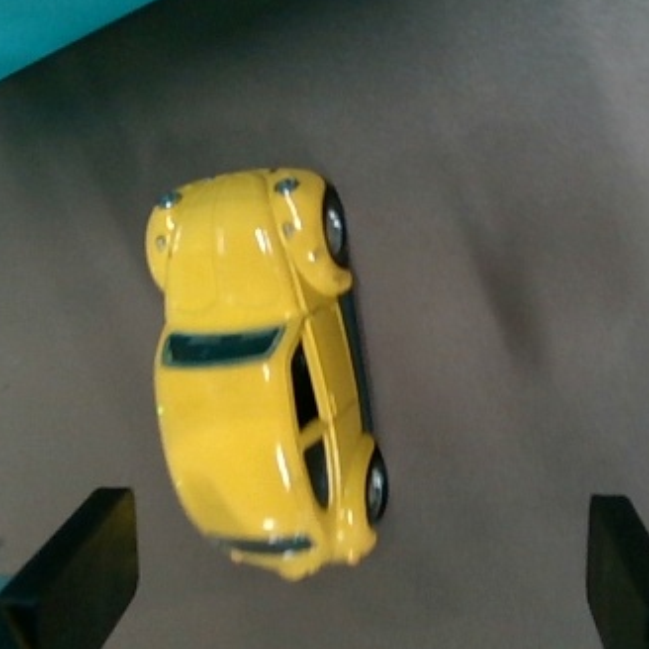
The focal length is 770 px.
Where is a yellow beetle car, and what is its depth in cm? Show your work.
Pixel: (262, 369)
Endpoints: (228, 175), (293, 579)
Size in the image = sqrt((293 - 228)^2 + (579 - 175)^2) = 409 px
Real size: about 8.7 cm
Depth = focal length * real size / size in the image = 770 * 8.7 / 409 = 16.4 cm
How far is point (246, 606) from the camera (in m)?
0.203
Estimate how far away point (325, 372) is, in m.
0.160
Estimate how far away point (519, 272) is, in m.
0.174
